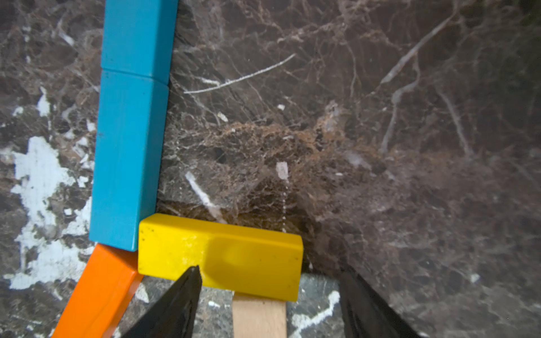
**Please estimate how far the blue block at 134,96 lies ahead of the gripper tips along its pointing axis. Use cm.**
4 cm ahead.

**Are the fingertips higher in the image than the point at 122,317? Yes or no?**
Yes.

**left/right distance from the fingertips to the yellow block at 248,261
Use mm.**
Looks like 11 mm left.

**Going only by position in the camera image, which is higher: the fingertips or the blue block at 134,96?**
The blue block at 134,96 is higher in the camera image.

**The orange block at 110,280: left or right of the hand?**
Left!

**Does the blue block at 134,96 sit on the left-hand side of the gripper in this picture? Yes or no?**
Yes.

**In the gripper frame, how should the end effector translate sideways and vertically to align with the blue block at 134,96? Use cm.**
The gripper should go 7 cm left and 8 cm up.

